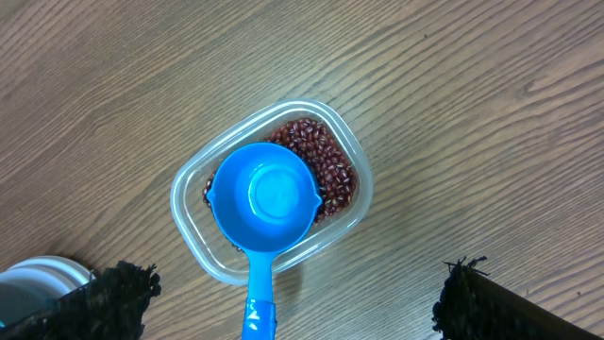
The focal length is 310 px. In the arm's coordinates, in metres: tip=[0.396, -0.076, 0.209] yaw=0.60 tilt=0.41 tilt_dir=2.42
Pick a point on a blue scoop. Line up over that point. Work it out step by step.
Blue scoop: pixel (262, 197)
Spot straight below the gripper: (319, 209)
Offset right in the picture: about -0.053 m
Offset up in the picture: about 0.005 m
Picture right, in the arm's axes = (cos(yaw), sin(yaw)) = (cos(0.60), sin(0.60)) = (0.825, 0.565)
Picture up, in the arm's axes = (-sin(yaw), cos(yaw)) = (-0.565, 0.825)
Move = offset right * picture right + offset up * picture up = -0.053 * (0.825, 0.565) + 0.005 * (-0.565, 0.825) = (-0.047, -0.026) m
Goal = tip + move = (0.396, -0.076) + (-0.047, -0.026) = (0.349, -0.102) m
Length of the move = sqrt((-0.047)^2 + (-0.026)^2) = 0.054 m
Lined up before moving (within 0.02 m)? 0.054 >= 0.02, so no
